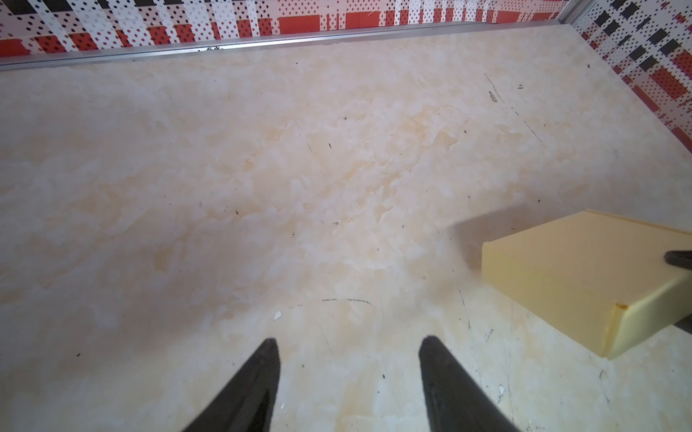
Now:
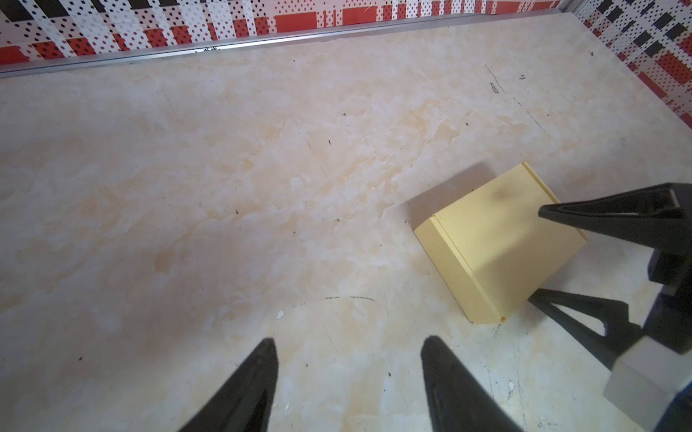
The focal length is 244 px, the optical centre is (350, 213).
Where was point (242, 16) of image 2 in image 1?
[246, 17]
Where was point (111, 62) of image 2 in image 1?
[113, 58]
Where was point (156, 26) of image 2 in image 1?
[159, 24]
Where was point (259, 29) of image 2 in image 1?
[262, 30]
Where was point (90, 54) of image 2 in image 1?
[92, 49]
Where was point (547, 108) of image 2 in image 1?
[544, 118]
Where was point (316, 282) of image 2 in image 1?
[313, 284]
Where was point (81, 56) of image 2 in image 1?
[83, 51]
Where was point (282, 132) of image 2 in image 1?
[283, 134]
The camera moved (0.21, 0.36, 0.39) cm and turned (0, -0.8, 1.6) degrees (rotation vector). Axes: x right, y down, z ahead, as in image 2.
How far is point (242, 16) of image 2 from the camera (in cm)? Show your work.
Same point in image 1: (246, 17)
Lens distortion: small, but non-square pixels can throw off triangulation
Depth ≈ 35.4 cm
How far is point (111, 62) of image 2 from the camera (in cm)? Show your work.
Same point in image 1: (113, 58)
Lens distortion: small, but non-square pixels can throw off triangulation
Depth ≈ 28.7 cm
